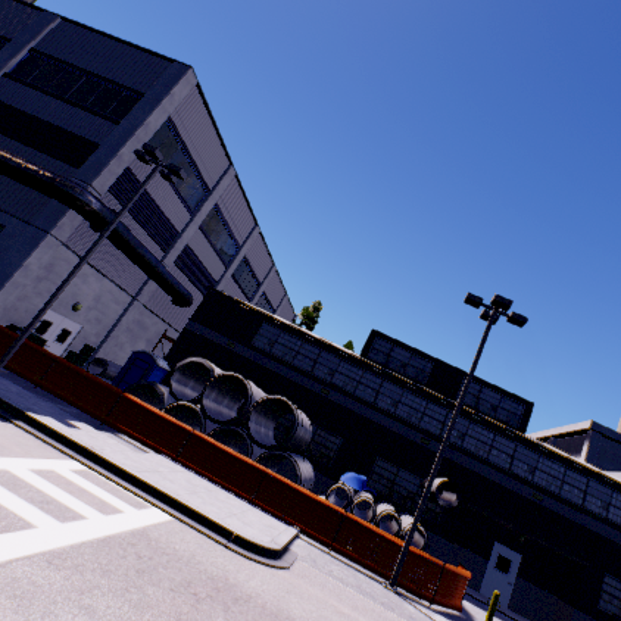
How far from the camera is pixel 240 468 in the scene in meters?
17.3

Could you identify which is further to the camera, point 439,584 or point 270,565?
point 439,584

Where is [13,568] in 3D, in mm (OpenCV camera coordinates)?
(-3441, 2992, 6514)

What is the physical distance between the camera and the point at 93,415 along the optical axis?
60.6ft

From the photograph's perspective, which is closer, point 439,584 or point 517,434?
point 439,584

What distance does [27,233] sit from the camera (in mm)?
20288

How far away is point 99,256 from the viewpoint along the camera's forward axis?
23.8 metres

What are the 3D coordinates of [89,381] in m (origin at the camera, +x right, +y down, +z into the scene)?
(-7.94, 2.45, 18.92)

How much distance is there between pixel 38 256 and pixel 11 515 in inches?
589

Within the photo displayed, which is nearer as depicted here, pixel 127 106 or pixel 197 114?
pixel 127 106

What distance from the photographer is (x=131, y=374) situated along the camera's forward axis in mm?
24204

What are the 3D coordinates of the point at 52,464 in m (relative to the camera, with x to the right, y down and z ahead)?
(-5.43, 3.19, 11.40)

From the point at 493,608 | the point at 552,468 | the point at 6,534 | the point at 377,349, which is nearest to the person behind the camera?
the point at 6,534

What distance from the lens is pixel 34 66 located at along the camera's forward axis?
23703mm

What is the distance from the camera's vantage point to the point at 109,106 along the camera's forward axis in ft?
73.8

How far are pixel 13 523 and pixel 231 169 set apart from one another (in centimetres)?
2552

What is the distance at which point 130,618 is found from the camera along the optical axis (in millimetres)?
6658

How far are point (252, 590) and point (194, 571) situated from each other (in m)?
1.24

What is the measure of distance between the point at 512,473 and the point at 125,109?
26.2 metres

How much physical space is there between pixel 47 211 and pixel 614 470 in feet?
159

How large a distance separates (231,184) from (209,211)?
2394 millimetres

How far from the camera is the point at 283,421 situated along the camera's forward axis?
87.3ft

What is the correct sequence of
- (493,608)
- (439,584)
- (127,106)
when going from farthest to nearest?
(127,106), (439,584), (493,608)
